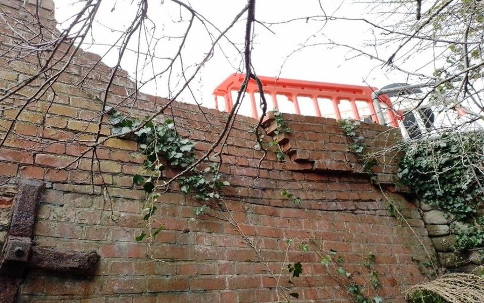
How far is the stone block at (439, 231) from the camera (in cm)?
326.4
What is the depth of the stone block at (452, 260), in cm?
311.5
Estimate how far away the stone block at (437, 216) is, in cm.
329.7
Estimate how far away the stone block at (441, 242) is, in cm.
319.9
